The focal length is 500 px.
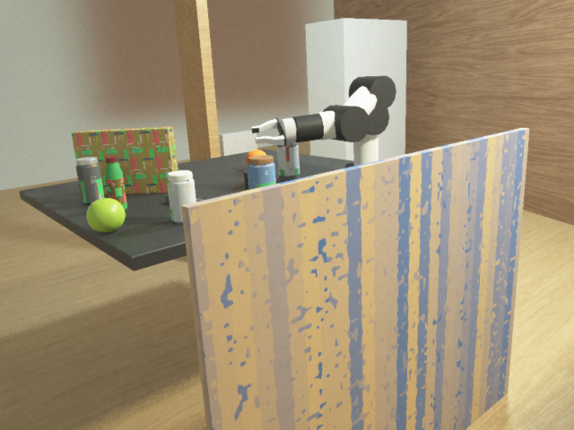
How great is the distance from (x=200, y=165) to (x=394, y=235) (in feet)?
3.465

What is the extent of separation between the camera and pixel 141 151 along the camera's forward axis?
143.1 centimetres

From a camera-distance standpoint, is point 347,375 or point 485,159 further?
point 485,159

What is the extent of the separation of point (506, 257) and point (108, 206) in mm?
1038

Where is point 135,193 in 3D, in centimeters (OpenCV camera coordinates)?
(-44.8, -6.5, 146.8)

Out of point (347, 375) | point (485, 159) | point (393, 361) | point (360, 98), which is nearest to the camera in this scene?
point (347, 375)

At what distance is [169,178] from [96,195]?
1.154 feet

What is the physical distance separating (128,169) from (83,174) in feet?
0.483

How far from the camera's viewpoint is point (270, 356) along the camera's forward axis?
0.848 meters

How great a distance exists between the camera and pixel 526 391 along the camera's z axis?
1540 millimetres

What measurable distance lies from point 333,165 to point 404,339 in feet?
2.585

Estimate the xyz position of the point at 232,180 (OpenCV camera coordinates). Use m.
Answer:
(-0.173, -0.110, 1.578)

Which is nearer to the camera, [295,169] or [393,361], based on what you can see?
[393,361]

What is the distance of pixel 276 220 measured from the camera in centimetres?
80.2

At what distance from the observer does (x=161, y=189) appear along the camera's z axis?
1457 millimetres

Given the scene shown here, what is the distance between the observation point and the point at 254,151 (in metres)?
1.694

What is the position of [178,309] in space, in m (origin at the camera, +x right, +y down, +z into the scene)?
(-0.482, 0.422, 2.210)

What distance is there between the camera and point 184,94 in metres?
2.588

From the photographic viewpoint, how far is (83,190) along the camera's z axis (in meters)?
1.344

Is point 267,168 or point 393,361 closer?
point 393,361

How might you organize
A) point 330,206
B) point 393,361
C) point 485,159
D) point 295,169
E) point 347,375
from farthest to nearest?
point 295,169
point 485,159
point 393,361
point 347,375
point 330,206

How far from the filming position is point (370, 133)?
1.457 meters

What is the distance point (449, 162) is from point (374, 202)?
0.842 feet
